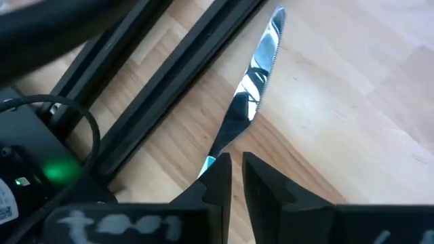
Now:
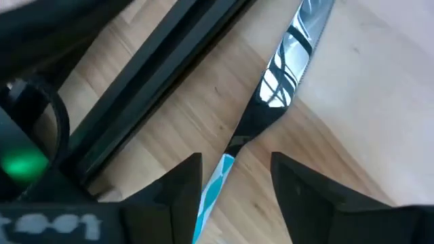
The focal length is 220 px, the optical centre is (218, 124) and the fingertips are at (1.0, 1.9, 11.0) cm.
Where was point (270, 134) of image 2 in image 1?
[241, 139]
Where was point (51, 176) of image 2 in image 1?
[85, 178]
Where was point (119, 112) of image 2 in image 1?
[132, 128]
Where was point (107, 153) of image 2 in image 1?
[120, 161]
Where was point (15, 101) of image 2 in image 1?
[57, 121]
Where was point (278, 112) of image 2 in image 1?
[245, 123]
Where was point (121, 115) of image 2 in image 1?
[132, 131]
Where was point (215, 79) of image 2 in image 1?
[200, 102]
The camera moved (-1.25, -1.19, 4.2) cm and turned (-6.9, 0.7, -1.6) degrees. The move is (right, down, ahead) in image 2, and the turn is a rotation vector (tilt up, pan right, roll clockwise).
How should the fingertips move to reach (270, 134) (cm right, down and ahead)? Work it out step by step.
Match in image 1: (241, 139)
Lens distortion: small
Without the rotation = (241, 139) rotated by (6.9, -0.7, 1.6) degrees = (238, 113)
Parallax in x = 238 − 270 = -32 px
Pixels from centre = 238 − 218 = 20 px
Depth = (focal length × move right − pixels from centre × move ahead) / parallax = (220 × (-1.25) − 20 × 4.2) / (-32) = (-275 − 84) / (-32) = -359 / (-32) = 11.2 cm
Right of the camera = (x − centre x) × depth / focal length = (270 − 218) × 11.2 / 220 = 2.6 cm
Down from the camera = (y − centre y) × depth / focal length = (134 − 124) × 11.2 / 220 = 0.5 cm
From the fingertips = (right, down, depth) − fingertips = (2.6, 0.5, 11.2) − (1.0, 1.9, 11.0) = (1.6, -1.4, 0.2) cm
Would closing now pinch that exact spot? maybe
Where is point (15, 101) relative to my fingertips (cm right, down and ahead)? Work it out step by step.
Match in image 1: (57, 121)
Lens distortion: small
Without the rotation = (57, 121) rotated by (6.9, -0.7, 1.6) degrees = (52, 90)
Parallax in x = 52 − 15 = 37 px
Pixels from centre = 52 − 218 = -166 px
Depth = (focal length × move right − pixels from centre × move ahead) / parallax = (220 × (-1.25) − (-166) × 4.2) / 37 = (-275 − (-697.2)) / 37 = 422.2 / 37 = 11.4 cm
Right of the camera ≈ -10.7 cm
Down from the camera ≈ -1.2 cm
From the fingertips = (right, down, depth) − fingertips = (-10.7, -1.2, 11.4) − (1.0, 1.9, 11.0) = (-11.7, -3.1, 0.4) cm
Would closing now pinch that exact spot? no
